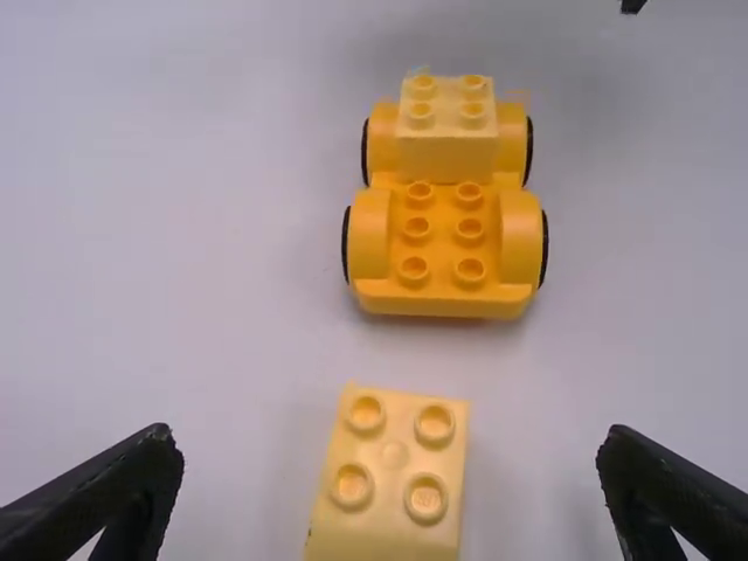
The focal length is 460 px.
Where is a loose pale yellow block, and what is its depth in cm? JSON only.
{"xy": [392, 479], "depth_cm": 10.2}
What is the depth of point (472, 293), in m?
0.130
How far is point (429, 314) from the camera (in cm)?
13.7
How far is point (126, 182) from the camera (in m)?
0.202
